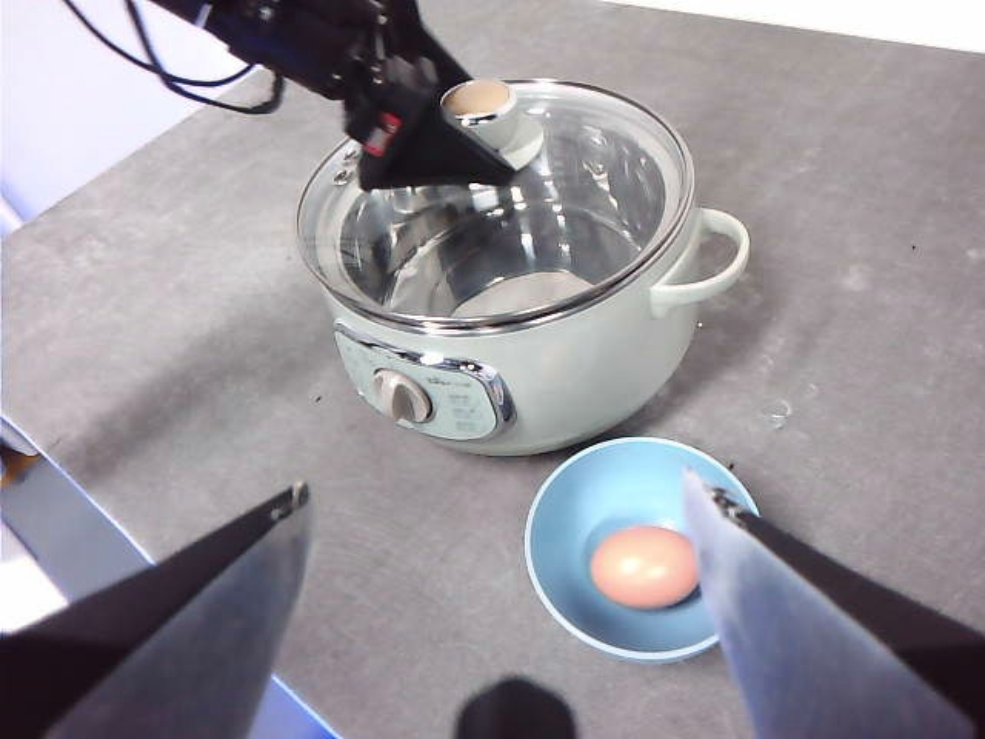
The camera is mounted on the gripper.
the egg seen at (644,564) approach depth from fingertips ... 186mm.
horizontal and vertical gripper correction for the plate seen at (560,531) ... Right 32mm and down 154mm.
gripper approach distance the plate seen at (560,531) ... 214mm.
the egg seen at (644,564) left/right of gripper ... Right.
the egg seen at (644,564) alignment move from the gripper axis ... Right 73mm and down 155mm.
